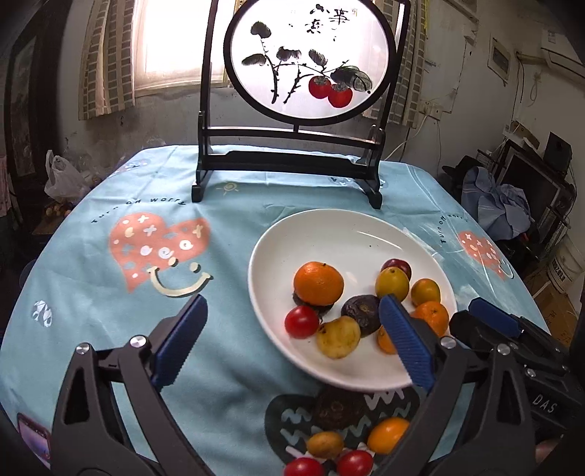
Query: Judging by the image, which way, down or up, should the white oval plate near (354, 242) go to reach the red tomato near (301, 323)?
Result: down
Query: In terms of distance from the camera, is the white oval plate near (354, 242) closer or farther than the red tomato near (301, 323)?
Result: farther
Query: Given a maximum jaw aperture of 3 cm, is the large orange near (317, 283) too wide to be grasped between the jaws? (yes/no)
Result: yes
Query: Could you work out how the red tomato near (301, 323) must move to reach the large orange near (317, 283), in terms of the camera's left/right, up/down and forward/back?
Result: right by 1.3 cm, up by 3.7 cm, back by 0.2 cm
